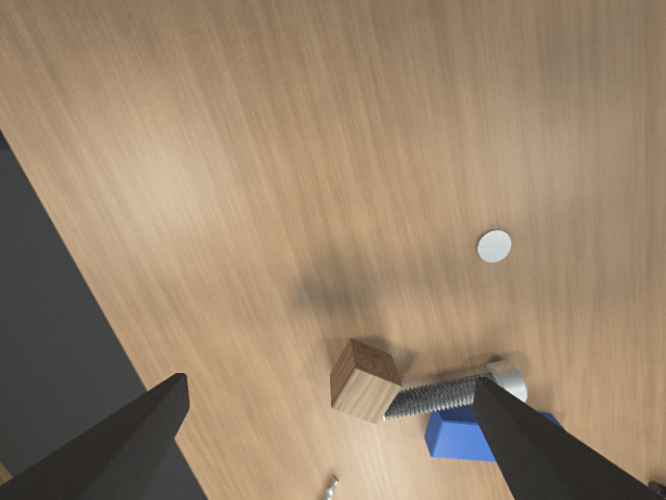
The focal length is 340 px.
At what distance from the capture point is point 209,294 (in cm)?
19.1

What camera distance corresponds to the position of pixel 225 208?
0.579 feet

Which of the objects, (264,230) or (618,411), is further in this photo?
(618,411)

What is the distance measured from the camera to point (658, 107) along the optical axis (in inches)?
6.71

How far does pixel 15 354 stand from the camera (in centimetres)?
95.8

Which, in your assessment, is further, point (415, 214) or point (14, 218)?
point (14, 218)

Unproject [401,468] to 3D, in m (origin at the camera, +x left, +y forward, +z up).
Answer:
(-0.048, 0.237, -0.153)

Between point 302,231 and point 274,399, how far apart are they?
0.11m

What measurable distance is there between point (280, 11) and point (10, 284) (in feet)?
3.72

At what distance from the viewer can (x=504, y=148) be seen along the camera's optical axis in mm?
173

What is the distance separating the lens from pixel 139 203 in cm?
17.4

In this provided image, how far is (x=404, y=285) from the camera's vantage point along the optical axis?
0.637ft

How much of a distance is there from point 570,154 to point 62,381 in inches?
51.41

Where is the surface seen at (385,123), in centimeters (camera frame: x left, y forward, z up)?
(-2.6, 16.7, 6.3)

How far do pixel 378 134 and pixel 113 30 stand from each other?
12.8 centimetres

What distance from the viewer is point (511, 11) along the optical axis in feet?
0.51
